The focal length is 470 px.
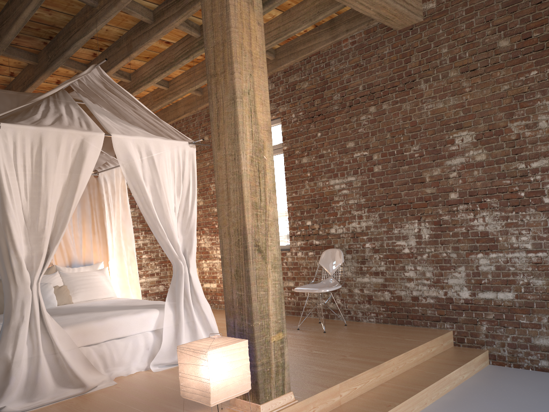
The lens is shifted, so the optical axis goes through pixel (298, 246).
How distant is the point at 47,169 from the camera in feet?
12.0

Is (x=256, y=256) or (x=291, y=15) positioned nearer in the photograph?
(x=256, y=256)

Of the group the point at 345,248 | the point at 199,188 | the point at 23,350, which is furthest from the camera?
the point at 199,188

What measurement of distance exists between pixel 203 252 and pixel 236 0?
5.14 m

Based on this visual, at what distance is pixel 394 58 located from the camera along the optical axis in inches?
200

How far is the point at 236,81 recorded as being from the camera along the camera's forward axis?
290 cm

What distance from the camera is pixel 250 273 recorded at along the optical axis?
294cm

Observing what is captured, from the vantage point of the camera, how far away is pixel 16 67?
5852 millimetres

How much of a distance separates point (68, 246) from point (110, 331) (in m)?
2.26

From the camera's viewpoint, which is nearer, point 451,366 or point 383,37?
point 451,366

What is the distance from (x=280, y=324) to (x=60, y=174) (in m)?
2.18

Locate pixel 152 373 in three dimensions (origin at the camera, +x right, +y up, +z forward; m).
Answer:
(-1.27, -1.10, 4.13)

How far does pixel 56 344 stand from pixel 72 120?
186 cm

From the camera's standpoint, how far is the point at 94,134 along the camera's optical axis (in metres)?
3.94

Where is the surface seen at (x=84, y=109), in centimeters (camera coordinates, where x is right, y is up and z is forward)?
(-228, 146, 505)

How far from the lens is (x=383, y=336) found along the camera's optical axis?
482 cm

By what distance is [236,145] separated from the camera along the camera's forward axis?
9.62ft

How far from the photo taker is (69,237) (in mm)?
5913

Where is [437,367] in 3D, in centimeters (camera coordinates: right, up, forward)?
(124, -107, 420)

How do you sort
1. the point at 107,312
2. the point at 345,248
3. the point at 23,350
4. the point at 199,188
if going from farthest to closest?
the point at 199,188, the point at 345,248, the point at 107,312, the point at 23,350

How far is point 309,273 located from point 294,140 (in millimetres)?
1738

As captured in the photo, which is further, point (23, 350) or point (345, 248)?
point (345, 248)

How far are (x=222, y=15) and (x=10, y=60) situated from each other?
4092 millimetres
